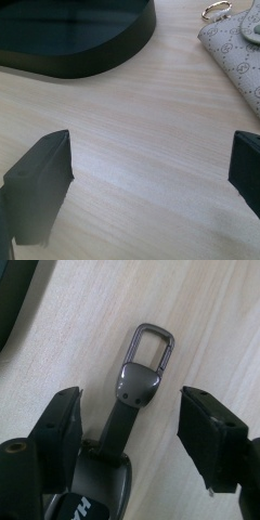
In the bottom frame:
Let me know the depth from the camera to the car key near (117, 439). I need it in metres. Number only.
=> 0.115
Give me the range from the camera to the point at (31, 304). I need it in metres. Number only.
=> 0.117
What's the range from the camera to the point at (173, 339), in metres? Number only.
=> 0.126
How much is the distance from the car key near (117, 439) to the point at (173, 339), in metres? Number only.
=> 0.059
